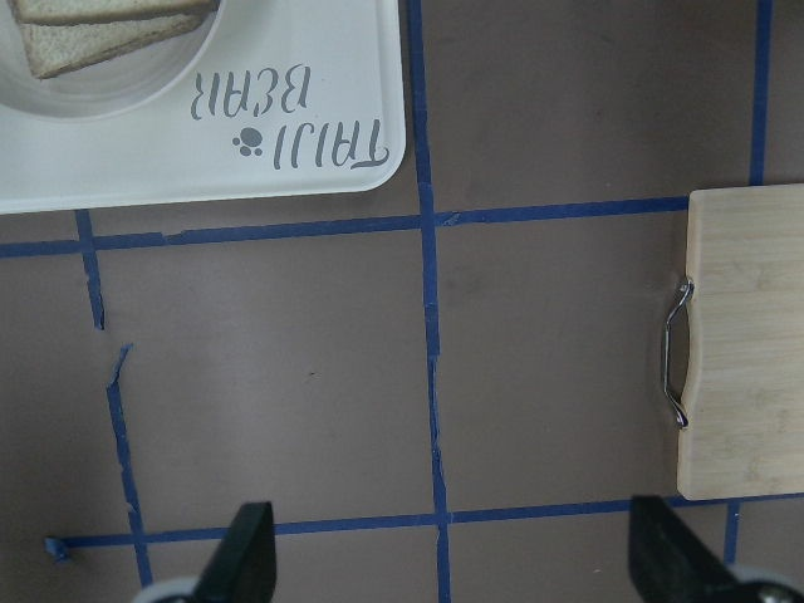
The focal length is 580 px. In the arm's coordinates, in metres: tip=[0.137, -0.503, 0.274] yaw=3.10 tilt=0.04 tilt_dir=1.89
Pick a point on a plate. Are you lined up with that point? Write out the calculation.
Plate: pixel (116, 87)
Where the gripper would land: (415, 322)
Error right in the image ≈ -0.202 m
Error up in the image ≈ 0.171 m
Image right, in the arm's axes = (cos(yaw), sin(yaw)) = (cos(3.10), sin(3.10)) = (-0.999, 0.042)
Image up, in the arm's axes = (-sin(yaw), cos(yaw)) = (-0.042, -0.999)
Move = error right × image right + error up × image up = -0.202 × (-0.999, 0.042) + 0.171 × (-0.042, -0.999) = (0.195, -0.179) m
Goal = tip + move = (0.137, -0.503) + (0.195, -0.179) = (0.332, -0.682) m
Length of the move = √(0.195² + (-0.179)²) = 0.265 m
Lined up (within 0.02 m)? 0.265 ≥ 0.02, so no
